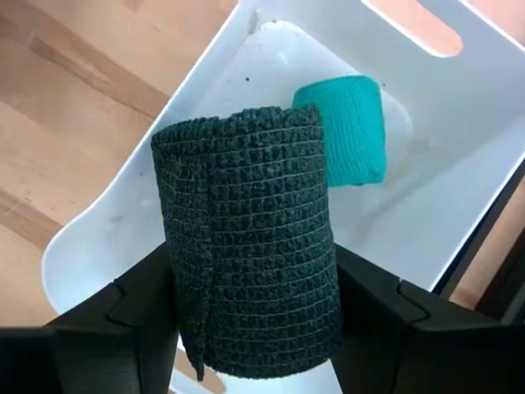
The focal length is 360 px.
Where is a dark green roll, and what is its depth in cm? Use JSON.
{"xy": [247, 241], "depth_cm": 7.1}
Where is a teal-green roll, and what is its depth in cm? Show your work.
Position in the image: (351, 130)
Edge pixels: (334, 78), (347, 185)
Size in the image = sqrt((347 - 334)^2 + (185 - 78)^2) = 108 px
Actual size: about 5.3 cm
Distance = focal length * actual size / size in the image = 360 * 5.3 / 108 = 17.7 cm
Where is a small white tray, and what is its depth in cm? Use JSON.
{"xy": [483, 99], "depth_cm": 16.7}
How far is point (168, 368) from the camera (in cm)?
8.5
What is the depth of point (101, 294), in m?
0.069
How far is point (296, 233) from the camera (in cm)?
7.2
